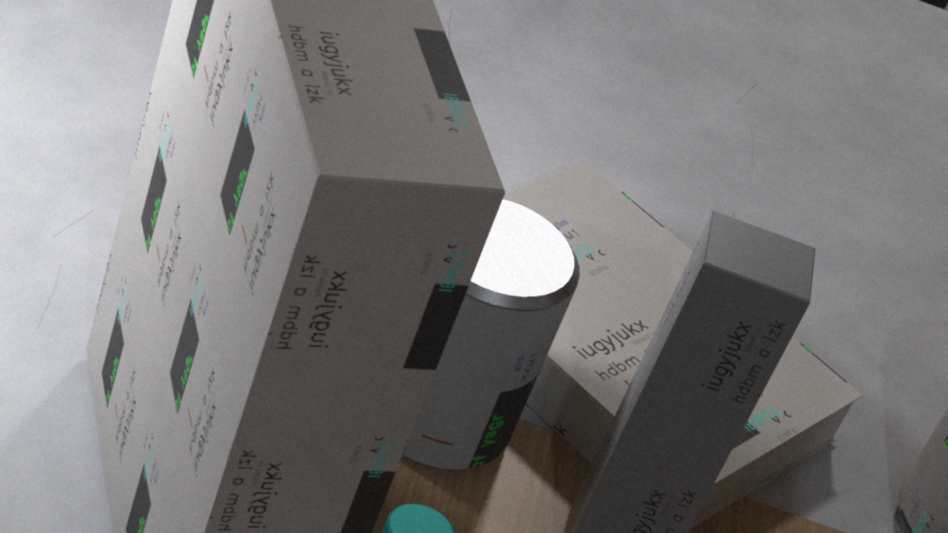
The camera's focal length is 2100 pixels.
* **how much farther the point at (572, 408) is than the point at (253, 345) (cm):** 30.1
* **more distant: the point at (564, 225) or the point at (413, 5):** point at (564, 225)
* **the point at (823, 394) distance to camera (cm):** 103.9
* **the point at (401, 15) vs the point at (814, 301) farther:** point at (814, 301)
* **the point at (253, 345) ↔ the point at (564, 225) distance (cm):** 40.6
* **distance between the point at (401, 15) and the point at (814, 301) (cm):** 49.5
